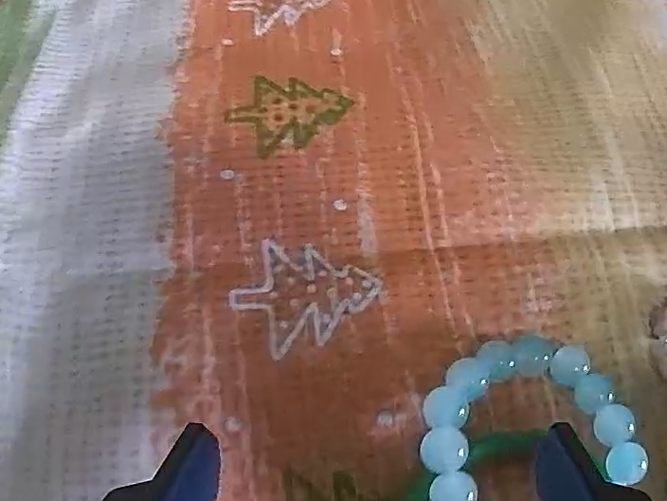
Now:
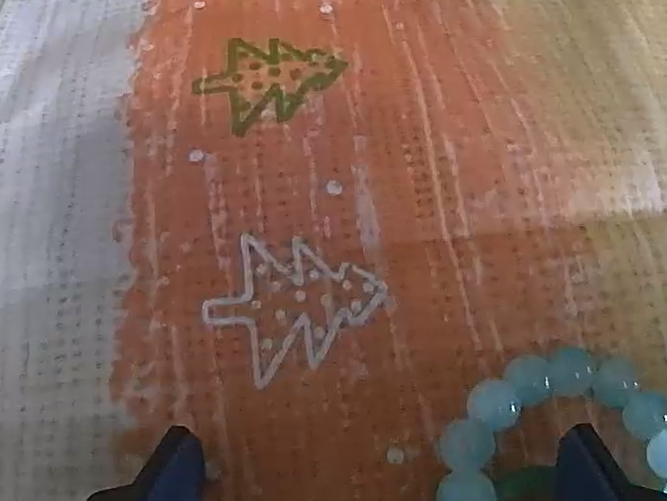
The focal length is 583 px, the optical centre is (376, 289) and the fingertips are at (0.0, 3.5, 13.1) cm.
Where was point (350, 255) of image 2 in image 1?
[352, 259]
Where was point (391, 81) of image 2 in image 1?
[390, 118]
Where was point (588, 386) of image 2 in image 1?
[546, 369]
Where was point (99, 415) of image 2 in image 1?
[140, 377]
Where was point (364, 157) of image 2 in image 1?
[366, 180]
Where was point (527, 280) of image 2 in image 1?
[497, 282]
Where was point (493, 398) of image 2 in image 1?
[466, 374]
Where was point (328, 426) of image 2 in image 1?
[330, 391]
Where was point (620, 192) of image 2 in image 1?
[578, 214]
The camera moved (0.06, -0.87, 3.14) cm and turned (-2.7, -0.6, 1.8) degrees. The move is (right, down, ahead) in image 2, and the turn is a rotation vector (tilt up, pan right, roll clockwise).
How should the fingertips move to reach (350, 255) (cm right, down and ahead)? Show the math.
Same point in image 1: (352, 259)
Lens distortion: small
Corrected for the turn = (352, 259) rotated by (2.7, 0.6, -1.8) degrees = (357, 232)
Shift in y = 232 - 255 = -23 px
Pixels from centre = 232 - 289 = -57 px
Depth = (focal length * move down - pixels from centre * move ahead) / shift = (583 * (-0.87) - (-57) * 3.14) / (-23) = (-507.21 - (-178.98)) / (-23) = -328.23 / (-23) = 14.3 cm
Right of the camera = (x - centre x) * depth / focal length = (350 - 376) * 14.3 / 583 = -0.6 cm
Down from the camera = (y - centre y) * depth / focal length = (255 - 289) * 14.3 / 583 = -0.8 cm
Offset = (right, down, depth) - fingertips = (-0.6, -0.8, 14.3) - (0.0, 3.5, 13.1) = (-0.6, -4.3, 1.2) cm
Would the fingertips close on that exact spot? no
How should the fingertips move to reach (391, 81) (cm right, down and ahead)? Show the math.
Same point in image 1: (390, 118)
Lens distortion: small
Corrected for the turn = (390, 118) rotated by (2.7, 0.6, -1.8) degrees = (390, 87)
Shift in y = 87 - 81 = 6 px, too small to triangulate
Estimated depth ≈ 15.7 cm
Right of the camera ≈ 0.4 cm
Down from the camera ≈ -5.9 cm
Offset = (right, down, depth) - fingertips = (0.4, -5.9, 15.7) - (0.0, 3.5, 13.1) = (0.4, -9.4, 2.6) cm
Would the fingertips close on that exact spot? no
